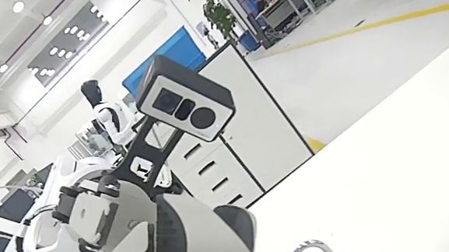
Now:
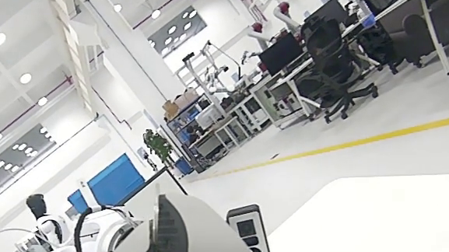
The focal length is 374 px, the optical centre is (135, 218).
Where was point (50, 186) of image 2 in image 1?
[105, 71]
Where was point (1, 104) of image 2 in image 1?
out of view
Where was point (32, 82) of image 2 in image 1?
out of view
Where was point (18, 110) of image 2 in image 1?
out of view
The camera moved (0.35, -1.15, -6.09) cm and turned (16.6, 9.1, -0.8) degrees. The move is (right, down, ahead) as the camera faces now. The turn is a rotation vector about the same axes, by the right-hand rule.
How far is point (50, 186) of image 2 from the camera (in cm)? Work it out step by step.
Match in image 1: (105, 71)
Lens distortion: small
Corrected for the turn = (105, 71) rotated by (-16.6, -9.1, 0.8) degrees = (49, 184)
Parallax in y = 184 − 186 = -2 px, too small to triangulate
Depth by eye ≈ 607.2 cm
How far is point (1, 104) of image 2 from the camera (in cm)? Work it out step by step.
Match in image 1: out of view, so can't triangulate
Depth by eye ≈ 562.2 cm
